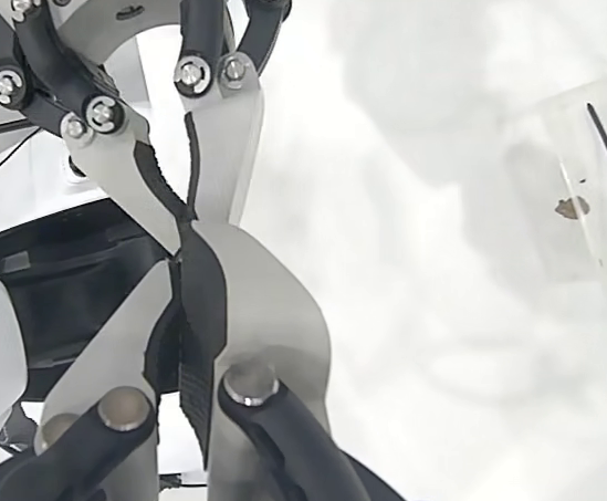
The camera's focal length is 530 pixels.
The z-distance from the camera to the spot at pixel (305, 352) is 0.09 metres.
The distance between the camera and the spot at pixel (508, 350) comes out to 0.31 metres.
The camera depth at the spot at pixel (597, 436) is 0.30 metres.
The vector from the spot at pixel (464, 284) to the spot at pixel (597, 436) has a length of 0.10 metres.
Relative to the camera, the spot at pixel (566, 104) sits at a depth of 0.28 metres.
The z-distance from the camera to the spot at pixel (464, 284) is 0.32 metres.
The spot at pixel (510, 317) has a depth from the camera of 0.31 metres.
